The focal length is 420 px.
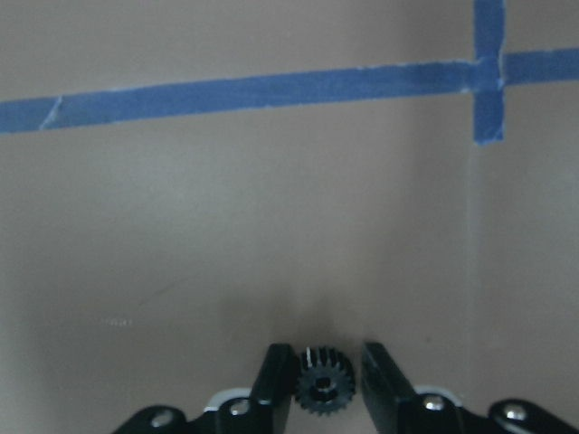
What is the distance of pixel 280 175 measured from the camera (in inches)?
5.43

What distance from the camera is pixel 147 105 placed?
0.437ft

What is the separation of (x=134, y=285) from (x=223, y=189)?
46mm

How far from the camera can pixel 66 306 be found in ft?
0.479

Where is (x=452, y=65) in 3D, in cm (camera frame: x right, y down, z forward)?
(5.1, -4.8, 13.2)

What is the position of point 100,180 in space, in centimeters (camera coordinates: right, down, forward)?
(-6.3, -1.3, 13.8)

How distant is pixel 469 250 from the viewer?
14.4cm

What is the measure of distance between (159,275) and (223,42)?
79mm

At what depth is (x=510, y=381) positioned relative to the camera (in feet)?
0.504

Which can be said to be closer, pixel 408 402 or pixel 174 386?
pixel 408 402

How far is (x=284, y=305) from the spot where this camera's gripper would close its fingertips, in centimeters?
3.4

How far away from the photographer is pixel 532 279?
0.146 meters

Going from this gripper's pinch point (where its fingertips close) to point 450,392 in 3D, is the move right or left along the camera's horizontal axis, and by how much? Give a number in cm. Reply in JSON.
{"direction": "right", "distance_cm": 4.6}

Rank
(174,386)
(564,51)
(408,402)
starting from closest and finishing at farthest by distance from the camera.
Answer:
1. (408,402)
2. (564,51)
3. (174,386)

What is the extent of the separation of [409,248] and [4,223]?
13.7 centimetres

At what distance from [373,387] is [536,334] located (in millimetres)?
66

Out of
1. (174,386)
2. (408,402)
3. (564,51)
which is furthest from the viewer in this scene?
(174,386)

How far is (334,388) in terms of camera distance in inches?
5.55

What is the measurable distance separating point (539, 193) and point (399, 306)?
0.060 m

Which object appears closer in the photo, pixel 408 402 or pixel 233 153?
pixel 408 402

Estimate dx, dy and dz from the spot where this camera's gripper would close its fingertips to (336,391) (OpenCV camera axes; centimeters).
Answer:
(0.1, -0.3, -2.9)

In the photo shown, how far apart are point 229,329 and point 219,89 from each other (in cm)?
8.2

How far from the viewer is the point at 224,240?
14.2 centimetres

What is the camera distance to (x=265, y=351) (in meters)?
0.150

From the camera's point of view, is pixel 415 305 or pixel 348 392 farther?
pixel 415 305

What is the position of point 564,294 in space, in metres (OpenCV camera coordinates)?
(0.096, 0.027, 0.147)
